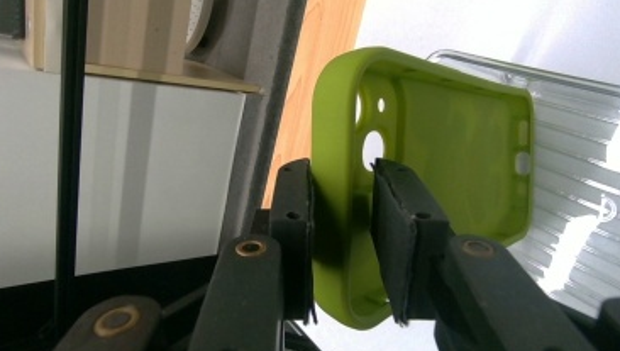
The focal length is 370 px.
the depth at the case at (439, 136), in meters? 0.15
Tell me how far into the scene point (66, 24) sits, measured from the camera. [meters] 0.74
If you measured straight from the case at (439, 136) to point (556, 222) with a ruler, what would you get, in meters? 0.09
